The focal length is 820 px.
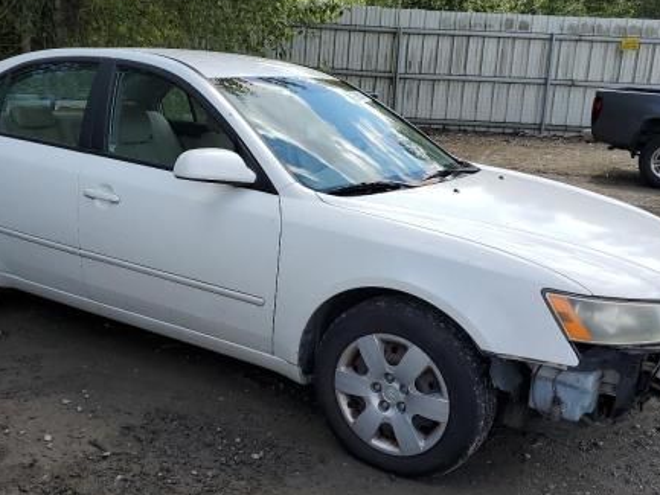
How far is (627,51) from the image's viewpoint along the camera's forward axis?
50.6 feet

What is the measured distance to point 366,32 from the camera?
15302 mm

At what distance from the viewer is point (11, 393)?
152 inches

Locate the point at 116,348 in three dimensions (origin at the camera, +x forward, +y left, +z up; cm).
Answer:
(446, 118, -55)

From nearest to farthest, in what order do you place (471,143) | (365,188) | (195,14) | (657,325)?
(657,325)
(365,188)
(195,14)
(471,143)

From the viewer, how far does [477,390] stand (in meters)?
3.05

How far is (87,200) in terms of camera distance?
4000 mm

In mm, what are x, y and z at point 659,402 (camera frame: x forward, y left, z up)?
(4180, -1642, -779)

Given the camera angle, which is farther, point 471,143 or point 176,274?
point 471,143

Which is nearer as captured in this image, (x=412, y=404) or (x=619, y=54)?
(x=412, y=404)

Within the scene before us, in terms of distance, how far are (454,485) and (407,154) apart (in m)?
1.68

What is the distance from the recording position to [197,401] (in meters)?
3.88

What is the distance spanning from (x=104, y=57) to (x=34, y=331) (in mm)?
1620

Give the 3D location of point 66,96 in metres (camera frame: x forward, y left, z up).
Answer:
(4.34, 1.41, 0.81)

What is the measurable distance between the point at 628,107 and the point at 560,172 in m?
1.46

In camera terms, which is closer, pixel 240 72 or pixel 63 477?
pixel 63 477

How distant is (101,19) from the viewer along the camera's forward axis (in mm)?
9947

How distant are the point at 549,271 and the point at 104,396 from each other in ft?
7.11

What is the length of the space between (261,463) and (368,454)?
0.44 meters

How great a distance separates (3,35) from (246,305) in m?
7.80

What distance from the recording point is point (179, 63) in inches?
160

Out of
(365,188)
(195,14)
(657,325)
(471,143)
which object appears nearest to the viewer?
(657,325)

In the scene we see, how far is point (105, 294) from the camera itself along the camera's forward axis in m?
4.05
